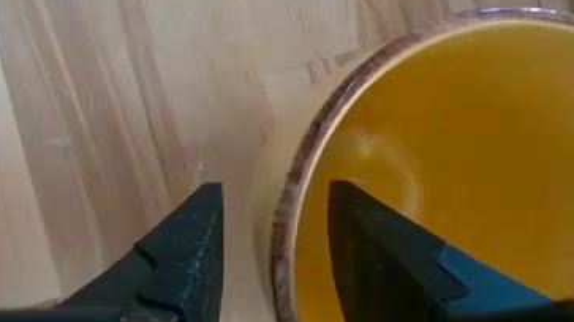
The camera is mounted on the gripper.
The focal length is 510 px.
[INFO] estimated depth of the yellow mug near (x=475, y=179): 15.1 centimeters
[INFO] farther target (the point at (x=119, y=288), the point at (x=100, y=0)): the point at (x=100, y=0)
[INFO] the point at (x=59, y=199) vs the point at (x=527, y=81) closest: the point at (x=527, y=81)
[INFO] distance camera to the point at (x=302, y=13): 18.8 centimeters
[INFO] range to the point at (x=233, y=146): 18.5 centimeters
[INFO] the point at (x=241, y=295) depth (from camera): 18.7 centimeters
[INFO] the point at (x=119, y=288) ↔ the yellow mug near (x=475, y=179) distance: 11.5 centimeters
